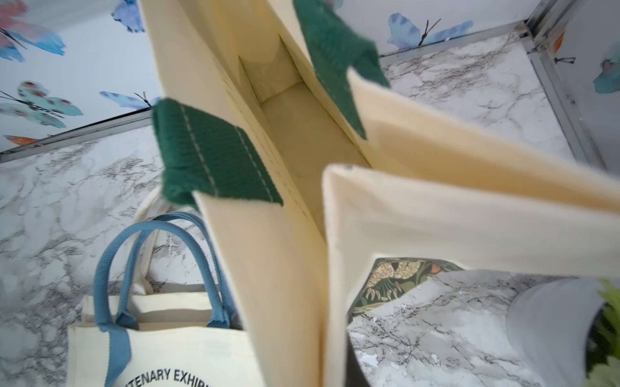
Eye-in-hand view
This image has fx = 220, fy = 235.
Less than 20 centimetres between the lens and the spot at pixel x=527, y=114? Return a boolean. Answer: False
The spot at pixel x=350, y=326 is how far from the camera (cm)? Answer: I'd estimate 27.8 centimetres.
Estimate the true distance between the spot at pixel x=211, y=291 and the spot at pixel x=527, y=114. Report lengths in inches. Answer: Around 19.1 inches, point to point.
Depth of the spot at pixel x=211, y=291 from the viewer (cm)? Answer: The spot at pixel x=211, y=291 sits about 28.4 centimetres away.
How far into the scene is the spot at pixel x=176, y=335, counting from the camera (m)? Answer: Estimated at 0.295 metres.
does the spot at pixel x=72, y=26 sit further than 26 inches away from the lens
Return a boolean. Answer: False
